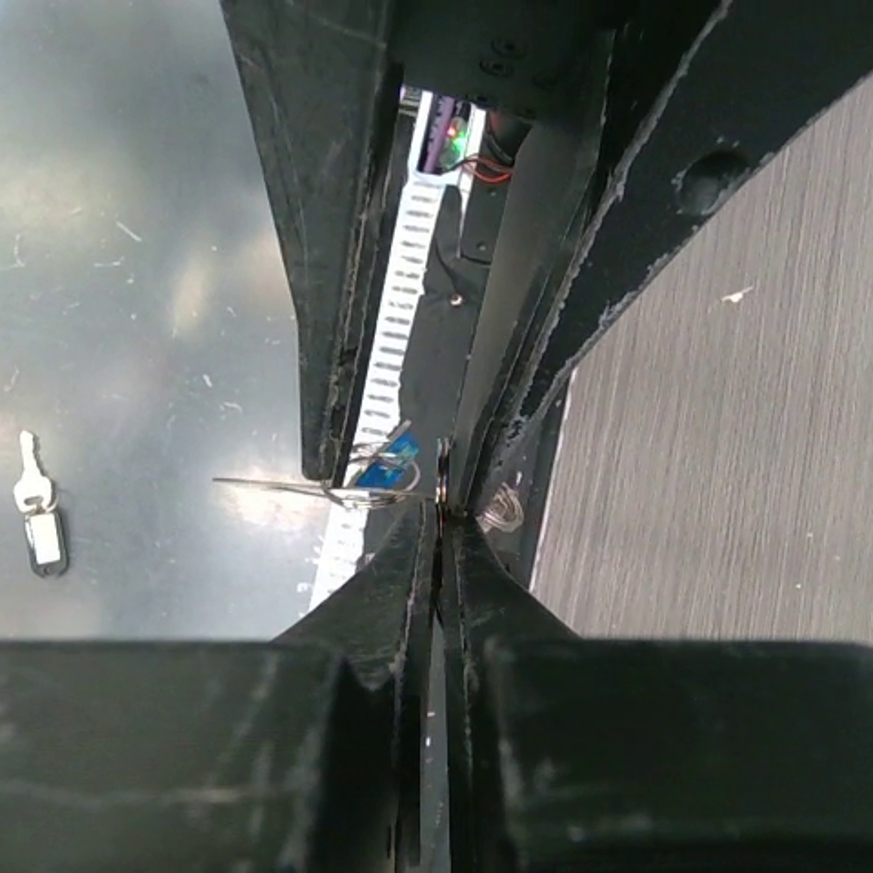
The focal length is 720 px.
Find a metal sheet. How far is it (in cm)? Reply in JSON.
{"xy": [91, 301], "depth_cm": 48.7}
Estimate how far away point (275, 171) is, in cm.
8.7
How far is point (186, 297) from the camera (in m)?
0.486
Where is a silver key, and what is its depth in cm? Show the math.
Location: (35, 491)
Edges: (22, 432), (38, 512)
Span in pixels = sqrt((38 - 22)^2 + (512 - 432)^2) = 82 px
True span: about 5.6 cm
Distance from the camera = focal length * true span / span in pixels = 720 * 5.6 / 82 = 49.2 cm
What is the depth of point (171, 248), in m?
0.490
